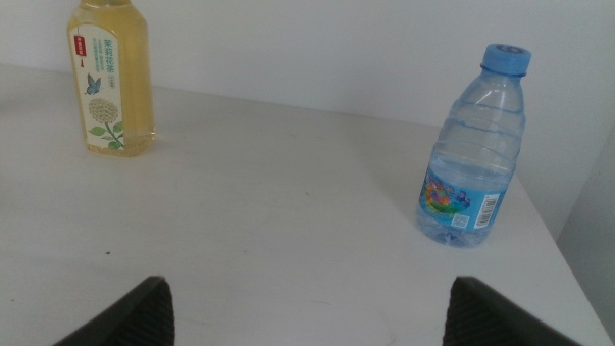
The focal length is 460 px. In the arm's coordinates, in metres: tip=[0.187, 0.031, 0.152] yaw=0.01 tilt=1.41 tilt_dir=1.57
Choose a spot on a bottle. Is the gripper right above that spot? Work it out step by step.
Bottle: pixel (475, 151)
Going straight down, the gripper lands: below the image
Offset right in the image ≈ 0.143 m
Offset up in the image ≈ 0.238 m
Image right, in the arm's axes = (cos(yaw), sin(yaw)) = (cos(0.01), sin(0.01)) = (1.000, 0.010)
Image up, in the arm's axes = (-sin(yaw), cos(yaw)) = (-0.010, 1.000)
Move = offset right · image right + offset up · image up = 0.143 · (1.000, 0.010) + 0.238 · (-0.010, 1.000) = (0.141, 0.239) m
Target = tip + move = (0.187, 0.031) + (0.141, 0.239) = (0.328, 0.270) m
Length of the move = √(0.141² + 0.239²) = 0.277 m
Lined up (within 0.02 m)? 0.277 ≥ 0.02, so no
